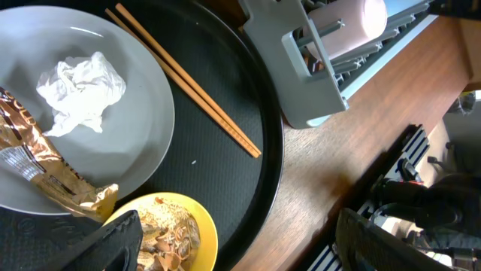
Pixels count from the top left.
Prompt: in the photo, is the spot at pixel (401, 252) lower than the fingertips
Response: Yes.

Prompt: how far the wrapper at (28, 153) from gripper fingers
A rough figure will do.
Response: Approx. 21cm.

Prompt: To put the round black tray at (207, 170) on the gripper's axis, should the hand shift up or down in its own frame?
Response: Down.

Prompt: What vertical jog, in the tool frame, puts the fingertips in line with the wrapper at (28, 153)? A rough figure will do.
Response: Down 3cm.

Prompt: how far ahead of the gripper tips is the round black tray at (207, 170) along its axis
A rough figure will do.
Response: Approx. 19cm.

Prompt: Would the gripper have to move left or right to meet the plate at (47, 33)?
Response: Left.

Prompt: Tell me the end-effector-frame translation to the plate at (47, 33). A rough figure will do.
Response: Left 18cm / up 6cm / forward 18cm.

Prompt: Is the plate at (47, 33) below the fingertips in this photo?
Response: No.

